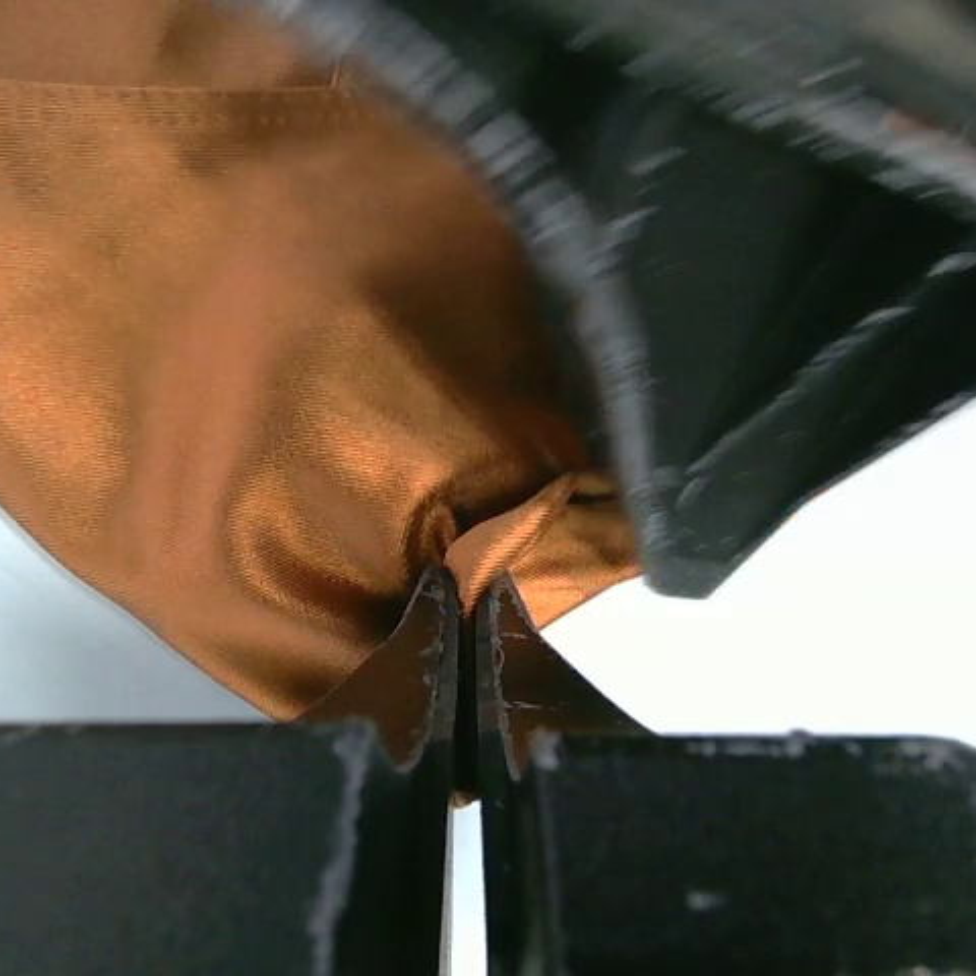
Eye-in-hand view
| range to the napkin at <190, 346> from gripper tips (centimetres) | 6.9 |
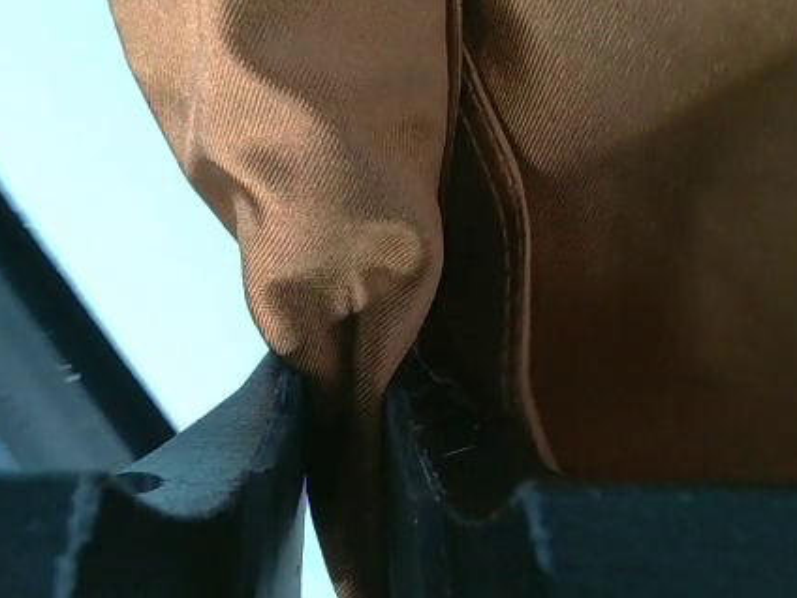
| range to the napkin at <343, 271> from gripper tips (centimetres) | 4.2 |
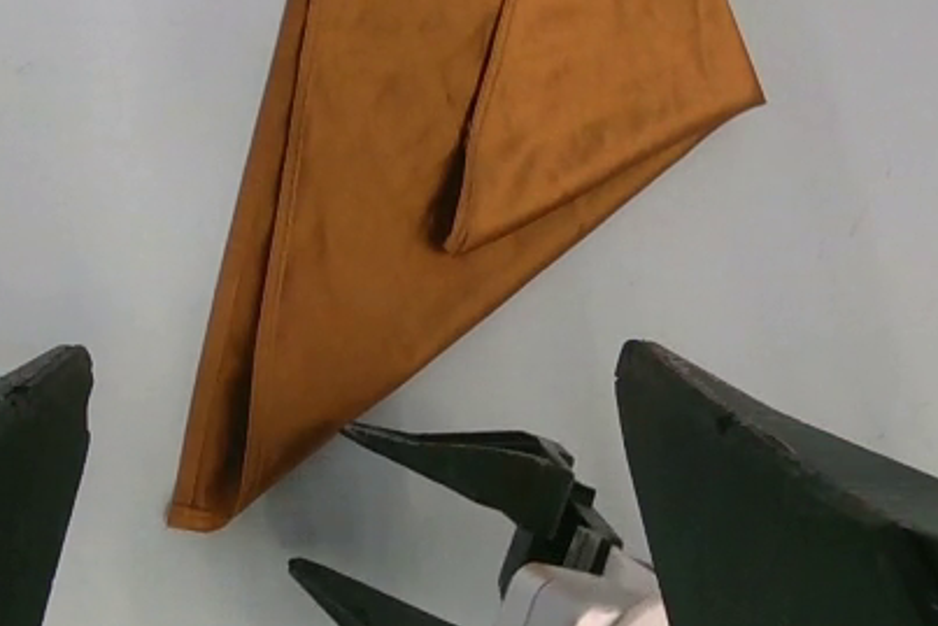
| range to the napkin at <427, 89> from gripper tips (centimetres) | 31.1 |
